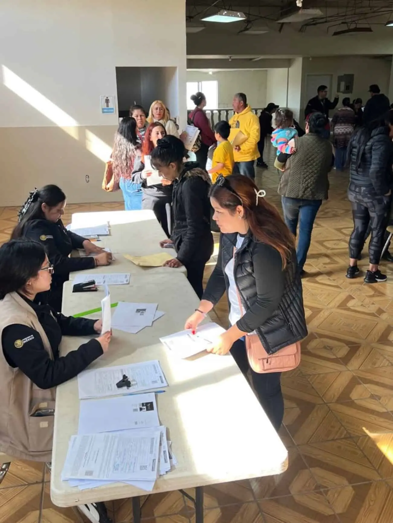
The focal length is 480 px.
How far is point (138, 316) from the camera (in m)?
2.15
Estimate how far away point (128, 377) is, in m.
1.66
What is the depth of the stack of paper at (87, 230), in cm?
349.2
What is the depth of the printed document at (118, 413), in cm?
147.9
